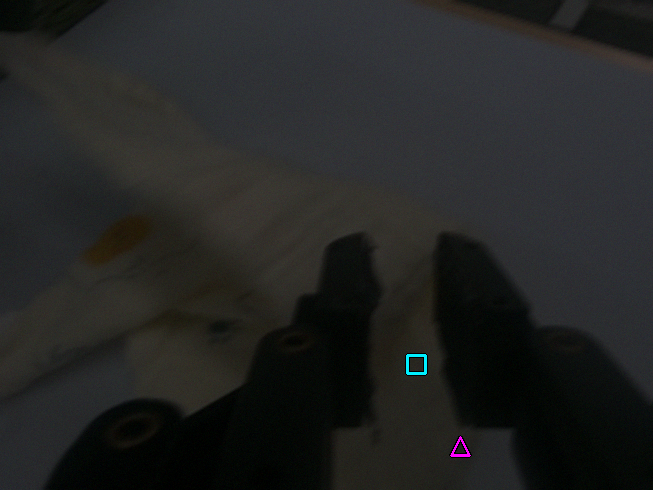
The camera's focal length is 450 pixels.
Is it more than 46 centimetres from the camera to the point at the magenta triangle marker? No
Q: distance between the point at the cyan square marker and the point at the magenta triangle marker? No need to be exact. 4 centimetres or so.
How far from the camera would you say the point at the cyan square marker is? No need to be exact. I'd estimate 20 centimetres.
